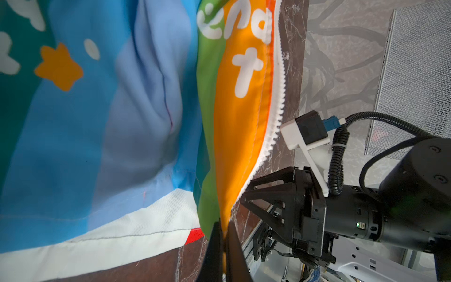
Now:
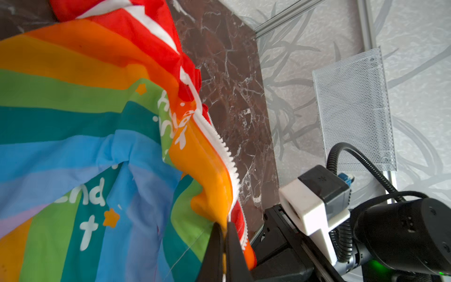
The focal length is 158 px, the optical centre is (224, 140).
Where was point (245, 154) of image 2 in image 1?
hidden
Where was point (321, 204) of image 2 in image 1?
moved
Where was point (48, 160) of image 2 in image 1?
out of view
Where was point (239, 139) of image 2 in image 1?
hidden
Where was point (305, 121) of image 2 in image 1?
[347, 88]
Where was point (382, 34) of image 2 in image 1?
out of view
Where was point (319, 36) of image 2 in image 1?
out of view
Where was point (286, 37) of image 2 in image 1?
out of view
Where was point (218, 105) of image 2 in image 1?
hidden
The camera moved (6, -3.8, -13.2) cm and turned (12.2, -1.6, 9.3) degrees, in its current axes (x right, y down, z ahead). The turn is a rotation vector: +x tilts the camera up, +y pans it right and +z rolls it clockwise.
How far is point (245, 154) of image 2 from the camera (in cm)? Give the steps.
In image 1: hidden, so can't triangulate
Depth: about 52.1 cm
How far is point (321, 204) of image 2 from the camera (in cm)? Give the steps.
In image 1: it moved, so can't triangulate
Depth: about 11.6 cm
